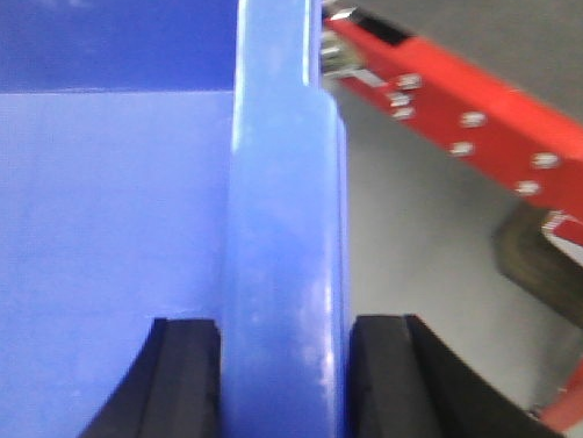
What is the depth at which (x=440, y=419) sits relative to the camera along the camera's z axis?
0.08 metres

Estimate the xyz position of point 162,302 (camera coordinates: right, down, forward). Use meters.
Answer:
(-0.060, 0.039, 0.266)

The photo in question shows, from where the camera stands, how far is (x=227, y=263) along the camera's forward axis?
10.6 cm

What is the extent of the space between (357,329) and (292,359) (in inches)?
0.56

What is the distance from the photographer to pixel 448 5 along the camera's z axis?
2.099ft

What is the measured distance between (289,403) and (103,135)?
234mm

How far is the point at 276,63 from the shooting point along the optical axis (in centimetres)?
11.4

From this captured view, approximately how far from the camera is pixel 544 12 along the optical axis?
628mm

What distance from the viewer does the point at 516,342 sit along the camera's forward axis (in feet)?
4.71

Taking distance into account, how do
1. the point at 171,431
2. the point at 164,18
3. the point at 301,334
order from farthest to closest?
the point at 164,18 > the point at 301,334 > the point at 171,431

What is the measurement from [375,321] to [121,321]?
7.46 inches

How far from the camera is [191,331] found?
102 mm

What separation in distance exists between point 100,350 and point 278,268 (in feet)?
0.62

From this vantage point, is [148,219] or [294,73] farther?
[148,219]

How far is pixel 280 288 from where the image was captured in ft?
0.34

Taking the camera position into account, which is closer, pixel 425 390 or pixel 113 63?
pixel 425 390

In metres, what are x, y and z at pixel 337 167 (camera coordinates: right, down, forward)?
(0.009, -0.010, 0.113)

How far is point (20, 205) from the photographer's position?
0.961 feet

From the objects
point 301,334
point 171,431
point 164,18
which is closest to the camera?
point 171,431

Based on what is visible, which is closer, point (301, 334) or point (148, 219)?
point (301, 334)

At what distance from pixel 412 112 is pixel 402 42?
8.1 centimetres

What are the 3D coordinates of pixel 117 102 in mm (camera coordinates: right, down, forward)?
(-93, -63, 305)

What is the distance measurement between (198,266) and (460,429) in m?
0.22
